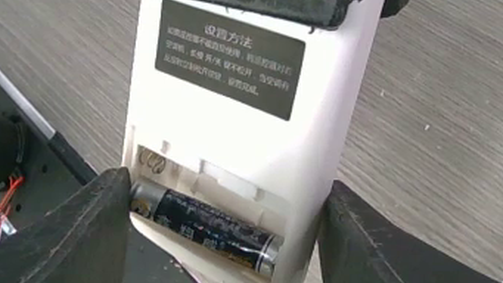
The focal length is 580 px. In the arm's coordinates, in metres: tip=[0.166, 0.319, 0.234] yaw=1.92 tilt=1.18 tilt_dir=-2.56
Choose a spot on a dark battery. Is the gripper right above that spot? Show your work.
Dark battery: pixel (252, 246)
Where the gripper would land: (223, 190)
Gap right in the picture: about 0.014 m
Gap up in the picture: about -0.015 m
Picture right, in the arm's axes = (cos(yaw), sin(yaw)) = (cos(1.92), sin(1.92)) = (-0.342, 0.940)
Picture up, in the arm's axes = (-sin(yaw), cos(yaw)) = (-0.940, -0.342)
Move = gap right * picture right + gap up * picture up = 0.014 * (-0.342, 0.940) + (-0.015) * (-0.940, -0.342) = (0.009, 0.018) m
Target = tip + move = (0.166, 0.319) + (0.009, 0.018) = (0.175, 0.337) m
Length of the move = sqrt(0.009^2 + 0.018^2) = 0.02012 m
Lined up (within 0.02 m)? 0.02012 >= 0.02, so no
